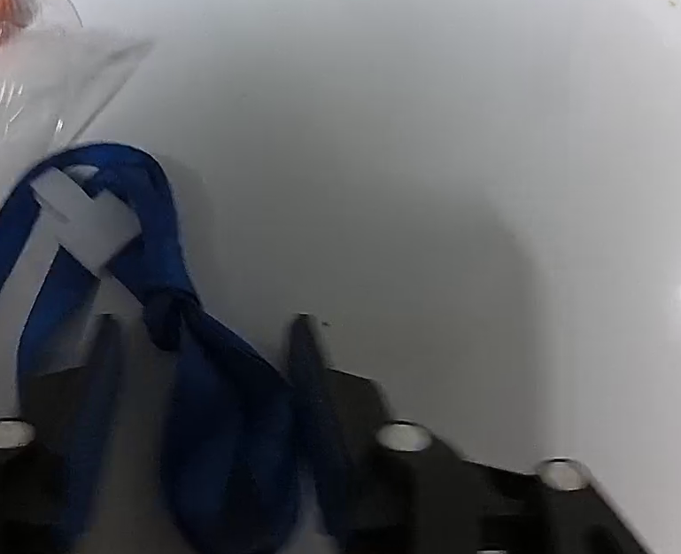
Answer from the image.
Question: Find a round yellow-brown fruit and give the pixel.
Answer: I'd need a view that shows the round yellow-brown fruit, and this one doesn't.

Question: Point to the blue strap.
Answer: <226, 428>

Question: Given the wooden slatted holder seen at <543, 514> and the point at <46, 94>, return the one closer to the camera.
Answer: I don't see a wooden slatted holder.

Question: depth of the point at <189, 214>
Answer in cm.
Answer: Maybe 14.5 cm.

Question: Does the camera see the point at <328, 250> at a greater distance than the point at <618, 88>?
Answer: nope

